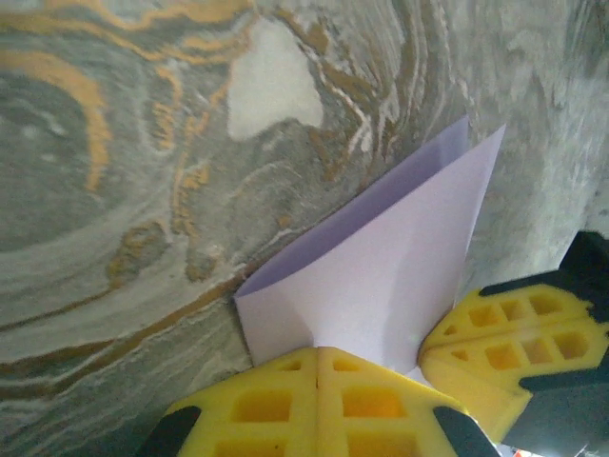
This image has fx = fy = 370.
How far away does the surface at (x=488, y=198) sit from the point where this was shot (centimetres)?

Roughly 16.4 cm from the viewpoint.

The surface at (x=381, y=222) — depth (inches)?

I'd say 3.9 in.

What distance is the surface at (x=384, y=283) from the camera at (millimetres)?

It's about 111 mm away.

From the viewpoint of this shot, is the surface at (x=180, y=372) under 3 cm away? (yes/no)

No.

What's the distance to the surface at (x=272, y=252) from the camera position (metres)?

Maybe 0.073 m.

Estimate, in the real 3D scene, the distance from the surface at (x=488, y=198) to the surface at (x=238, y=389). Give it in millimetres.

Straight line: 139 mm.

